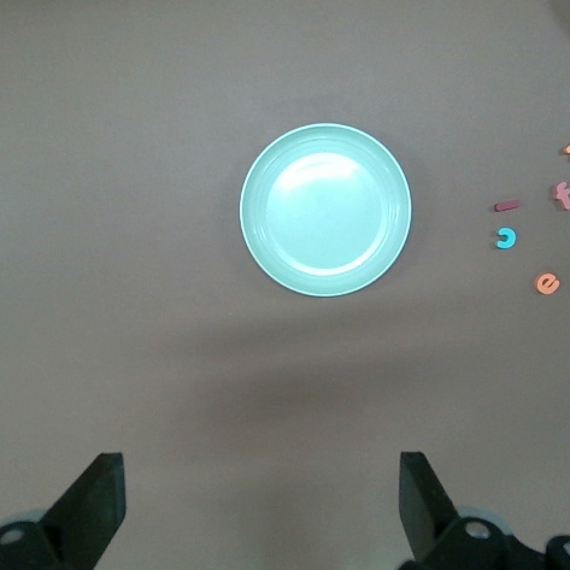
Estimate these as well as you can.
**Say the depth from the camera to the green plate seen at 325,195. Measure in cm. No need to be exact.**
55 centimetres.

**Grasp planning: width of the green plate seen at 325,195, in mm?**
196 millimetres.

